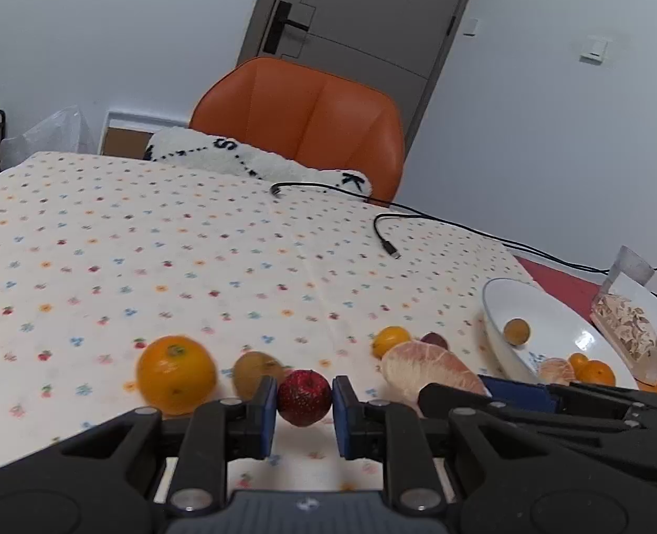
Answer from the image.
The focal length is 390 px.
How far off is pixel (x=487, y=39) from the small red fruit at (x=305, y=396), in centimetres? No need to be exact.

174

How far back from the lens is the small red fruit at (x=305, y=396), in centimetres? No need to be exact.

14

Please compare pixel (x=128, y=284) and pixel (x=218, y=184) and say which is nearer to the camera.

pixel (x=128, y=284)

